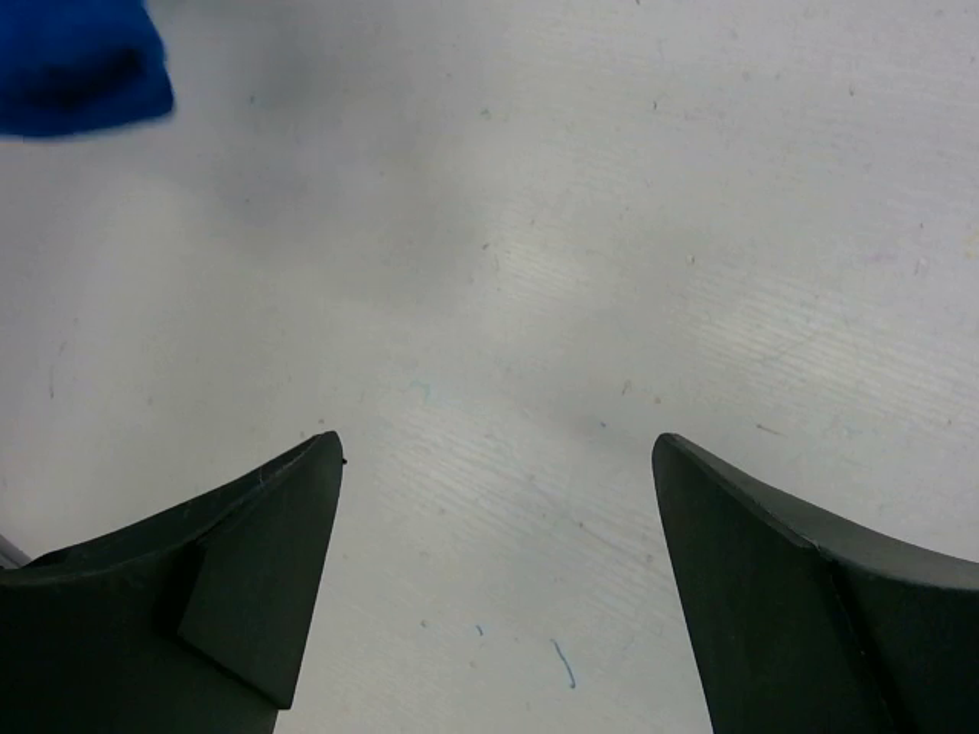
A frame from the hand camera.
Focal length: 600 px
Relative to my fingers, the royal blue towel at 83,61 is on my left.
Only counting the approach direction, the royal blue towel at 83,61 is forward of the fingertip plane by 15.2cm.
